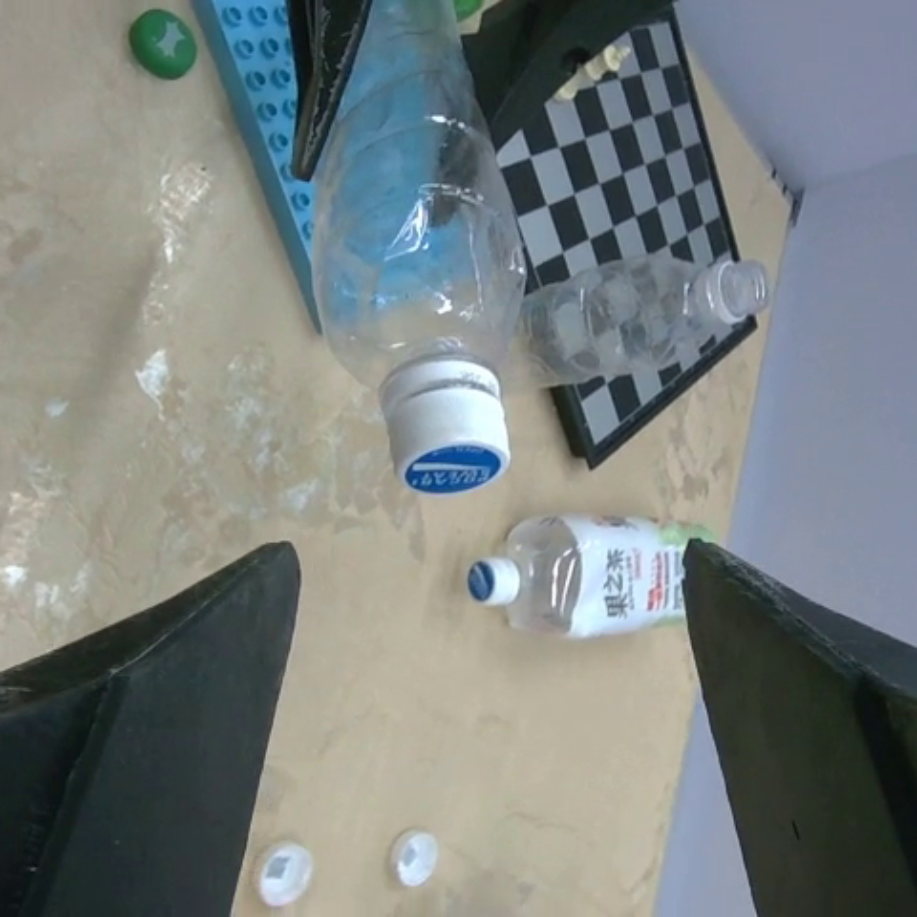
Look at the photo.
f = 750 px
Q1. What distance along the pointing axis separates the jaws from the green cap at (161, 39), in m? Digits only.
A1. 0.312

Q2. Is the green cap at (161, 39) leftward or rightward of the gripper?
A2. left

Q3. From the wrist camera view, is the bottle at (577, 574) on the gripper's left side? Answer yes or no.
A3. No

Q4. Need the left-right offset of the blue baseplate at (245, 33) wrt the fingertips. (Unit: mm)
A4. 130 to the left

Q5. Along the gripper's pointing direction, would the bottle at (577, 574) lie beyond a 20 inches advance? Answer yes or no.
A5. No

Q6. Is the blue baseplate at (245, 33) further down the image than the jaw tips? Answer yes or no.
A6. No

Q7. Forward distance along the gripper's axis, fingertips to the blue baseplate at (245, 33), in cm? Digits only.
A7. 34.1

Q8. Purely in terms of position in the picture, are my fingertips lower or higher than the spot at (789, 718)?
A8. Higher

